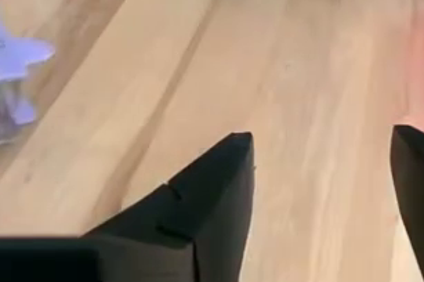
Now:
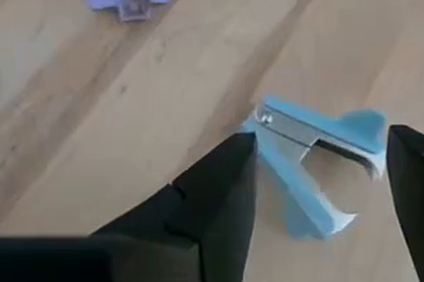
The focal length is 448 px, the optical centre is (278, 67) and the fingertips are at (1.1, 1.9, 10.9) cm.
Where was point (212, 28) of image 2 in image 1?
[78, 141]
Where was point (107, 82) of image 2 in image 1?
out of view
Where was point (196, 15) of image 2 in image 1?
[63, 131]
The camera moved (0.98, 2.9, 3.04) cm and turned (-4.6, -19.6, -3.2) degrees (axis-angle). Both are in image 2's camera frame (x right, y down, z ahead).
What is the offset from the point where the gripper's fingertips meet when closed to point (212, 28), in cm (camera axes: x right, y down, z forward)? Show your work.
Same point in image 1: (78, 141)
Lens distortion: small
Corrected for the turn = (78, 141) rotated by (4.6, 19.6, 3.2) degrees = (242, 93)
Shift in y = 93 - 28 = 65 px
Pixels from centre = 93 - 67 = 26 px
Depth = (focal length * move down - pixels from centre * move ahead) / shift = (448 * 2.9 - 26 * 3.04) / 65 = (1299.2 - 79.04) / 65 = 1220.16 / 65 = 18.8 cm
Right of the camera = (x - centre x) * depth / focal length = (212 - 278) * 18.8 / 448 = -2.8 cm
Down from the camera = (y - centre y) * depth / focal length = (28 - 67) * 18.8 / 448 = -1.6 cm
Offset = (right, down, depth) - fingertips = (-2.8, -1.6, 18.8) - (1.1, 1.9, 10.9) = (-3.9, -3.5, 7.9) cm
Would the fingertips close on that exact spot? no
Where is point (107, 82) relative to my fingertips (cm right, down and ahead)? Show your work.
Same point in image 1: out of view, so can't triangulate
Estimated depth: about 16.5 cm
Right of the camera = (x - centre x) * depth / focal length = (107 - 278) * 16.5 / 448 = -6.3 cm
Down from the camera = (y - centre y) * depth / focal length = (82 - 67) * 16.5 / 448 = 0.6 cm
Offset = (right, down, depth) - fingertips = (-6.3, 0.6, 16.5) - (1.1, 1.9, 10.9) = (-7.4, -1.3, 5.6) cm
Would the fingertips close on that exact spot? no
